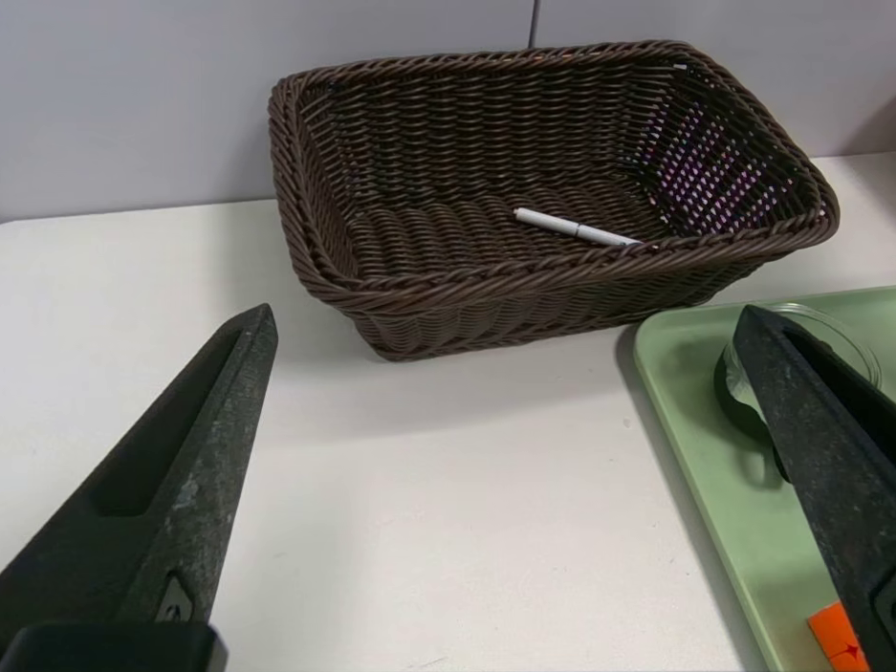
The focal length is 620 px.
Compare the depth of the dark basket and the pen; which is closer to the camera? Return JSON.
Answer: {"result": "dark basket"}
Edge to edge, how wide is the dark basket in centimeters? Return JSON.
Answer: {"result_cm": 19.3}
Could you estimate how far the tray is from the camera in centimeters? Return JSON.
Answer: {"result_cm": 34.2}
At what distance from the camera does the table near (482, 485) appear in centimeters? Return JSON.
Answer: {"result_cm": 33.3}
